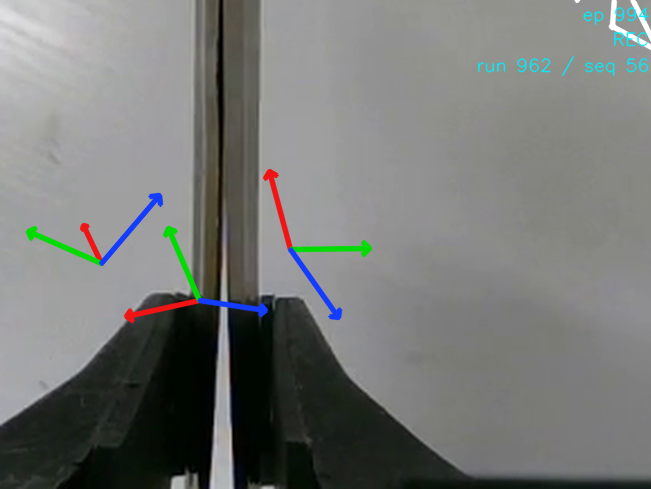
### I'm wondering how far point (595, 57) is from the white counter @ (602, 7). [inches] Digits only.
0.5

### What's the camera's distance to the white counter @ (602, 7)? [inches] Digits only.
9.7

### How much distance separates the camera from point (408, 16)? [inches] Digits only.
9.5

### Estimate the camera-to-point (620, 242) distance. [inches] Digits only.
10.2

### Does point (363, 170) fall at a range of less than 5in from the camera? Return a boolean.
false

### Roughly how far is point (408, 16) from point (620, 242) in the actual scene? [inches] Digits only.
3.5

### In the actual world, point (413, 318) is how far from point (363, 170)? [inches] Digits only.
1.8

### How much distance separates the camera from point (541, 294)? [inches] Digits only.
10.2

